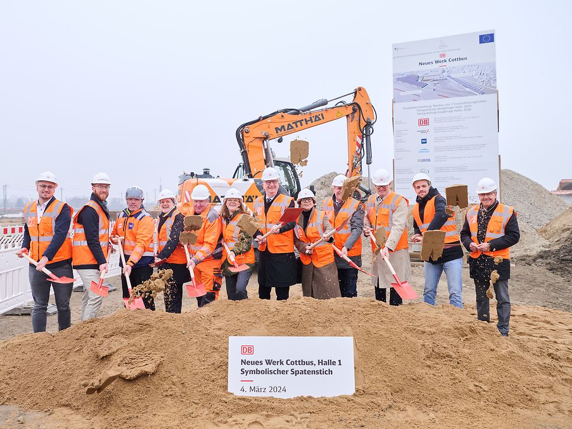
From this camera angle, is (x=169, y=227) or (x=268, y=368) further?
(x=169, y=227)

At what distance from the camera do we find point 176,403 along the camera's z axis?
114 inches

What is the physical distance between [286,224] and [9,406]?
9.74 feet

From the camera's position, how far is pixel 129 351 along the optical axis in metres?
3.14

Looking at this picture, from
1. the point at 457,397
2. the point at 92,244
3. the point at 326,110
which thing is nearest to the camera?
the point at 457,397

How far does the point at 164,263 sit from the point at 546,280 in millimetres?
8291

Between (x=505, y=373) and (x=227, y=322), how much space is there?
2.33m

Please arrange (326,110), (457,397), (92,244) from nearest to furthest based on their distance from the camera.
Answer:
(457,397)
(92,244)
(326,110)

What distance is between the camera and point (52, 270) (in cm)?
415

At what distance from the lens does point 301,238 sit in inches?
191

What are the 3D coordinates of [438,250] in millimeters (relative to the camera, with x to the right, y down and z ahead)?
(1670, 392, 4387)

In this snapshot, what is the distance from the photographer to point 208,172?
9430mm

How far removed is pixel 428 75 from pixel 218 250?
692 cm

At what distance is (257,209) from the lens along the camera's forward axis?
4.80m

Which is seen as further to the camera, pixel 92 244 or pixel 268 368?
pixel 92 244

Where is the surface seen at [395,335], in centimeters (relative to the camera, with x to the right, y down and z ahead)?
(92, 102, 335)

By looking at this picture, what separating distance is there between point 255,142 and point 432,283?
5.87 meters

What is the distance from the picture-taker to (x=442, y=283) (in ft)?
28.5

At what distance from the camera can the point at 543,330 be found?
5301mm

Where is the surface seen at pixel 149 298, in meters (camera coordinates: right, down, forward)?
(-1.47, 0.91, 4.30)

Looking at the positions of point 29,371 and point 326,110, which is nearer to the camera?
point 29,371

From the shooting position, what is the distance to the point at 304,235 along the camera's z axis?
4840 millimetres

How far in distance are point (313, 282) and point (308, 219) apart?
75 cm
